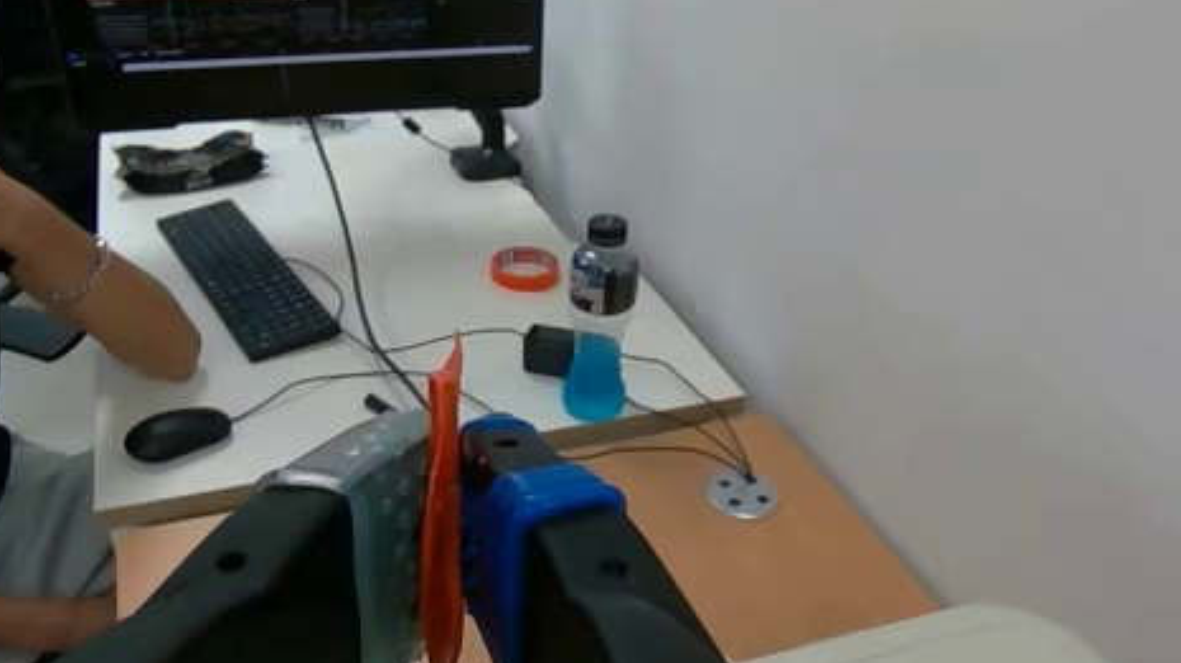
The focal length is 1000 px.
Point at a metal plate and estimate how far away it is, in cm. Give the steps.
Location: (745, 499)
Edge pixels: (706, 489), (779, 502)
Apparent size = √((779 − 706)² + (502 − 489)²) = 74 px
True size ≈ 7.4 cm
Distance = focal length × true size / apparent size = 1000 × 7.4 / 74 = 100.0 cm
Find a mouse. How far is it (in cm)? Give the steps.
Location: (168, 435)
Edge pixels: (129, 450), (227, 417)
Apparent size = √((227 − 129)² + (450 − 417)²) = 103 px
True size ≈ 10.1 cm
Distance = focal length × true size / apparent size = 1000 × 10.1 / 103 = 98.1 cm
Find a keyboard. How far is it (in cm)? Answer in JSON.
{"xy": [260, 295], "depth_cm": 124.1}
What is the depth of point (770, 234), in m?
1.060
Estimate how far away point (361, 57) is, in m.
1.293
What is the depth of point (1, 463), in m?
1.104
